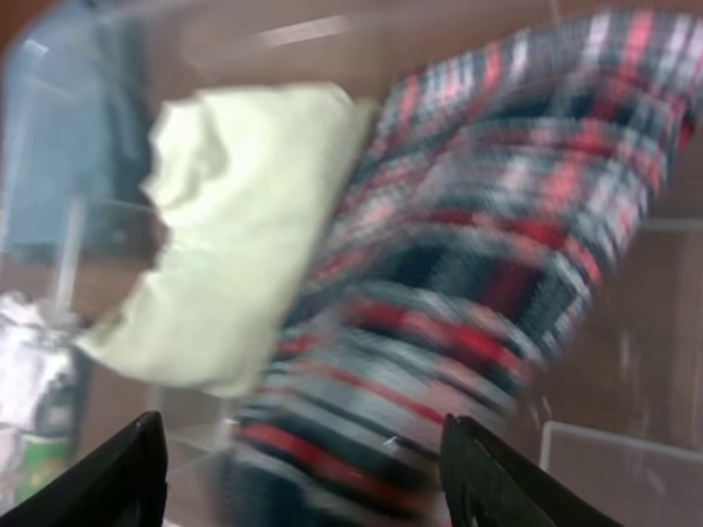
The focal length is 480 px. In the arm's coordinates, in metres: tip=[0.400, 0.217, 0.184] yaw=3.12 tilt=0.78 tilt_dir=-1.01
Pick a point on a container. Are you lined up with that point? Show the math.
Container: pixel (659, 397)
Where the gripper would land if it went straight down: (482, 386)
Offset right in the image ≈ 0.081 m
Offset up in the image ≈ -0.002 m
Image right, in the arm's axes = (cos(yaw), sin(yaw)) = (cos(3.12), sin(3.12)) = (-1.000, 0.022)
Image up, in the arm's axes = (-sin(yaw), cos(yaw)) = (-0.022, -1.000)
Move = offset right · image right + offset up · image up = 0.081 · (-1.000, 0.022) + (-0.002) · (-0.022, -1.000) = (-0.081, 0.004) m
Goal = tip + move = (0.400, 0.217) + (-0.081, 0.004) = (0.319, 0.221) m
Distance to move = √((-0.081)² + 0.004²) = 0.081 m
Lined up (within 0.02 m)? 0.081 ≥ 0.02, so no
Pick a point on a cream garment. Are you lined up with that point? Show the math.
Cream garment: pixel (258, 145)
Where the gripper would land if it went straight down: (482, 386)
Offset right in the image ≈ -0.096 m
Offset up in the image ≈ 0.129 m
Image right, in the arm's axes = (cos(yaw), sin(yaw)) = (cos(3.12), sin(3.12)) = (-1.000, 0.022)
Image up, in the arm's axes = (-sin(yaw), cos(yaw)) = (-0.022, -1.000)
Move = offset right · image right + offset up · image up = -0.096 · (-1.000, 0.022) + 0.129 · (-0.022, -1.000) = (0.093, -0.131) m
Goal = tip + move = (0.400, 0.217) + (0.093, -0.131) = (0.493, 0.086) m
Distance to move = √(0.093² + (-0.131)²) = 0.161 m
Lined up (within 0.02 m)? 0.161 ≥ 0.02, so no
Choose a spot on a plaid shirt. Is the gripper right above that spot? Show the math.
Plaid shirt: pixel (431, 360)
Where the gripper would land if it went straight down: (482, 386)
Offset right in the image ≈ 0.009 m (measured in the arm's xy plane; from this camera angle, the point appears left of the landing spot)
Offset up in the image ≈ 0.014 m
Image right, in the arm's axes = (cos(yaw), sin(yaw)) = (cos(3.12), sin(3.12)) = (-1.000, 0.022)
Image up, in the arm's axes = (-sin(yaw), cos(yaw)) = (-0.022, -1.000)
Move = offset right · image right + offset up · image up = 0.009 · (-1.000, 0.022) + 0.014 · (-0.022, -1.000) = (-0.009, -0.014) m
Goal = tip + move = (0.400, 0.217) + (-0.009, -0.014) = (0.391, 0.203) m
Distance to move = √((-0.009)² + (-0.014)²) = 0.017 m
Lined up (within 0.02 m)? 0.017 < 0.02, so yes
